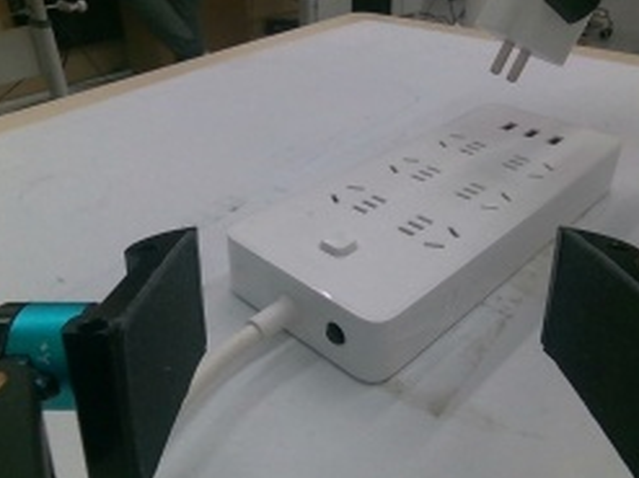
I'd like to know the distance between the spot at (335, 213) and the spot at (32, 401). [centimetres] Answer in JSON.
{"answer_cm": 18.8}

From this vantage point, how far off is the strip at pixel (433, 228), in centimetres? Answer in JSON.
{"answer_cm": 23.3}

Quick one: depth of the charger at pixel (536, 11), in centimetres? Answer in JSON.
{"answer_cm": 25.5}

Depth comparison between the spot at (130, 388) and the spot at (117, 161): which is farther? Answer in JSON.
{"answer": "spot at (117, 161)"}

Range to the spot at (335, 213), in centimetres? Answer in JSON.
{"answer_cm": 24.4}

